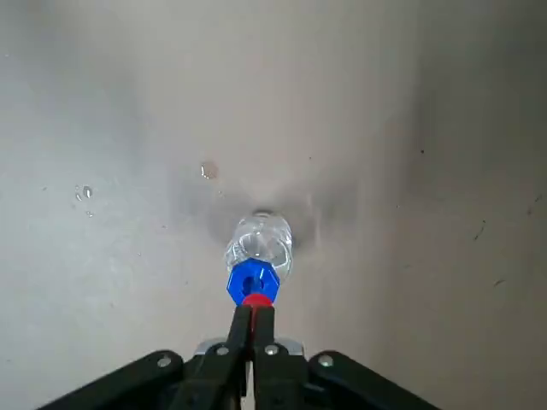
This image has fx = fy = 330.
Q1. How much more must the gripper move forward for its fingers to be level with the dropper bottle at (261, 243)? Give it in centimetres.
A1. 11.0 centimetres

